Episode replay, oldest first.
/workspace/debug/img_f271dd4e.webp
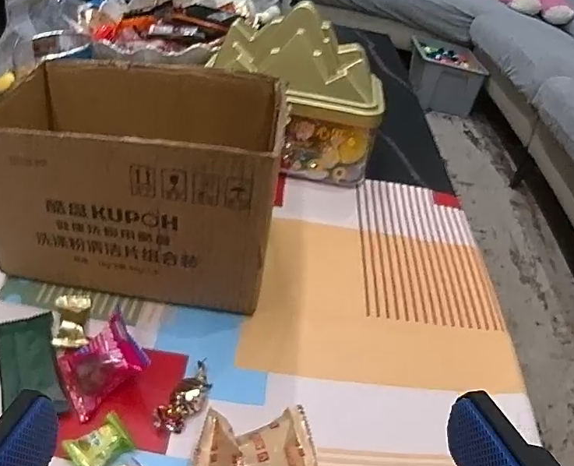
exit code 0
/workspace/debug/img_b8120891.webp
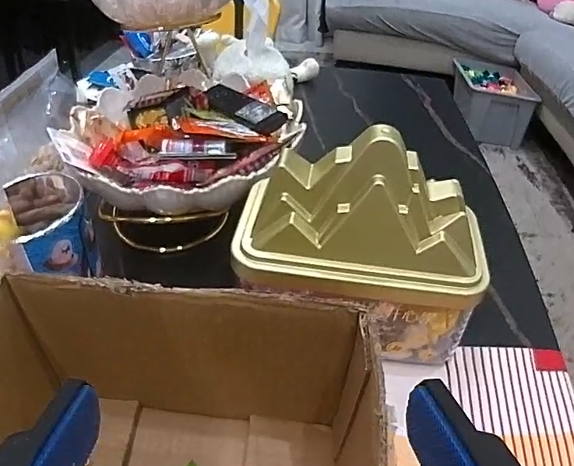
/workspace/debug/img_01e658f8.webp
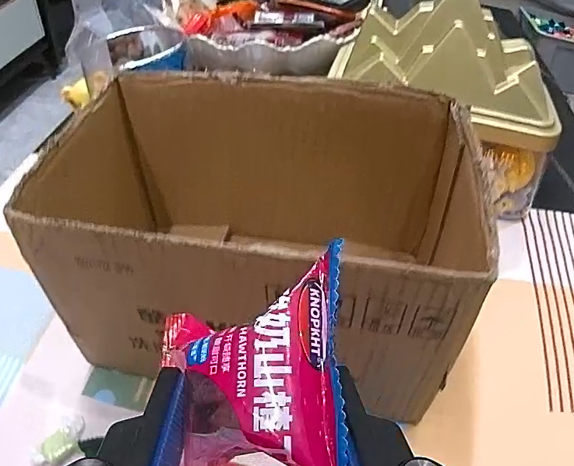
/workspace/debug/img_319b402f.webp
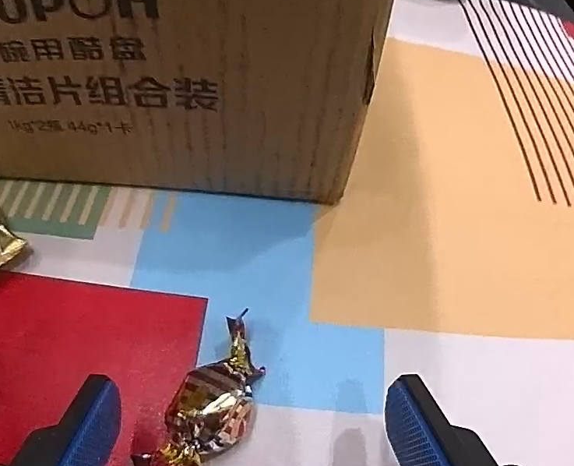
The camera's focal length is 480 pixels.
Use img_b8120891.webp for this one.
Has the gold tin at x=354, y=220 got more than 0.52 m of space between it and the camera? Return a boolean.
false

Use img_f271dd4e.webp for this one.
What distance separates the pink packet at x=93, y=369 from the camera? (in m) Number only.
0.301

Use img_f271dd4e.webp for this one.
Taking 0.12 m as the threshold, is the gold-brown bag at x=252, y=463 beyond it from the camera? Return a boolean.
true

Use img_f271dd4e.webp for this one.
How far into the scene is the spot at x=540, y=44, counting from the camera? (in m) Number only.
1.418

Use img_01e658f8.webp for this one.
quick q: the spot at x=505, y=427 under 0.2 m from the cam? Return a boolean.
false

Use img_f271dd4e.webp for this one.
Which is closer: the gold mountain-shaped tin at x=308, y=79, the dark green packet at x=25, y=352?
dark green packet

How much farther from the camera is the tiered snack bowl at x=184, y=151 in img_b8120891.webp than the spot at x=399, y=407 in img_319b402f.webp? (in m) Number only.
0.355

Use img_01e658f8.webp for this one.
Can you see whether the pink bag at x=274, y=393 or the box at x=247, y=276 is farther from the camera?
box

